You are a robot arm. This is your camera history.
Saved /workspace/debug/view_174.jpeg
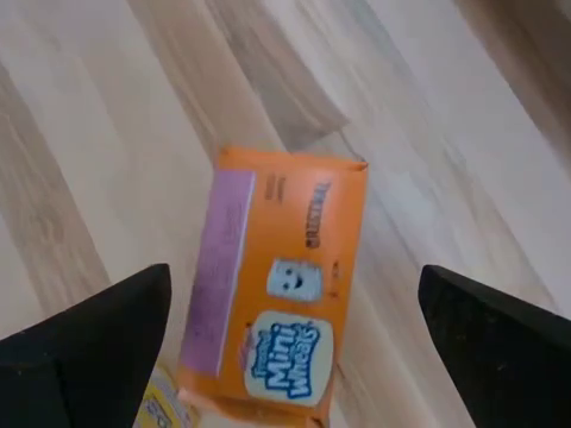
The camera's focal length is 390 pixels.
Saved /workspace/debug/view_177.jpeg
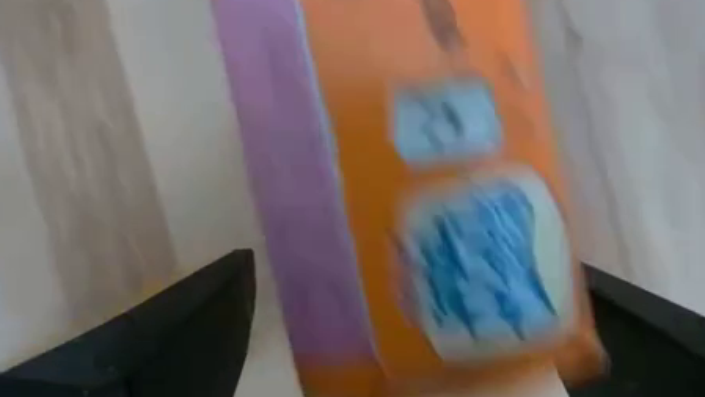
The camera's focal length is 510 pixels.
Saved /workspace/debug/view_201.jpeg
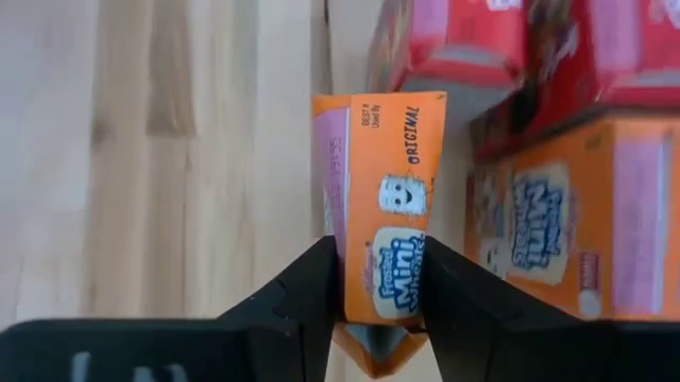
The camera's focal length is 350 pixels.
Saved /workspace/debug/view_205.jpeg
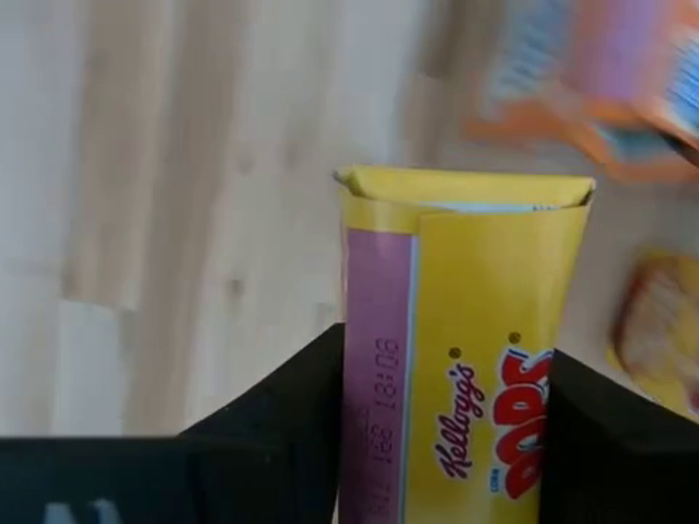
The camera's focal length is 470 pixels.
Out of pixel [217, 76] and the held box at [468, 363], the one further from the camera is pixel [217, 76].
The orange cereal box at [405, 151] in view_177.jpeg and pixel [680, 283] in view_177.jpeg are 17 cm apart.
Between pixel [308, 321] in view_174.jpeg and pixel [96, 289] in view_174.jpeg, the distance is 17 cm.
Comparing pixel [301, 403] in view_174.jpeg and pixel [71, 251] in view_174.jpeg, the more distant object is pixel [71, 251] in view_174.jpeg.
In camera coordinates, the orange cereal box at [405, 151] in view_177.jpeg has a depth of 7 cm.
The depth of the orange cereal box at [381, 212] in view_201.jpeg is 9 cm.
